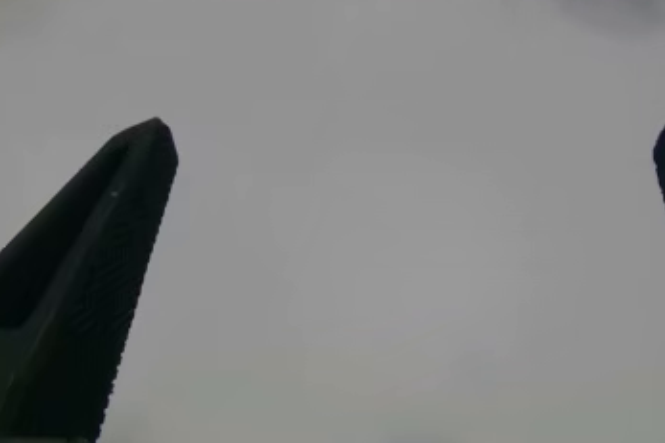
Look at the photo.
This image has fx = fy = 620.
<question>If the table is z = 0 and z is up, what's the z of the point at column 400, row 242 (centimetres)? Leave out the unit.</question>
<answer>0.0</answer>
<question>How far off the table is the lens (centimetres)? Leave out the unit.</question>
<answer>22.4</answer>
